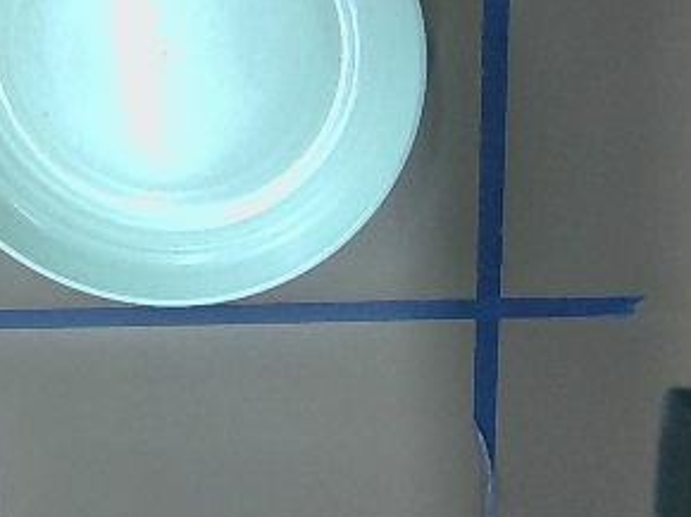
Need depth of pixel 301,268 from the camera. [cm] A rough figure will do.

44 centimetres.

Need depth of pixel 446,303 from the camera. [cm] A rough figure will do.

48 centimetres.

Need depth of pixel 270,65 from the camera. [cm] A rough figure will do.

42 centimetres.

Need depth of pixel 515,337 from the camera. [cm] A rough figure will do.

49 centimetres.

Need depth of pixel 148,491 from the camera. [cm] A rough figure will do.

53 centimetres.

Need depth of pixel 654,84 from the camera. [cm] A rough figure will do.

43 centimetres.

